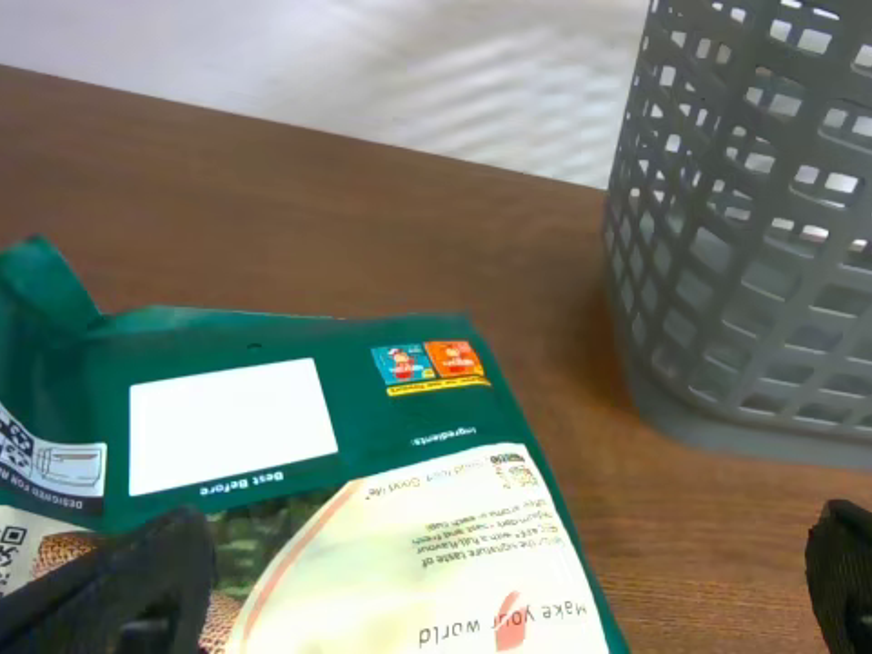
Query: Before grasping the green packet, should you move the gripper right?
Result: No.
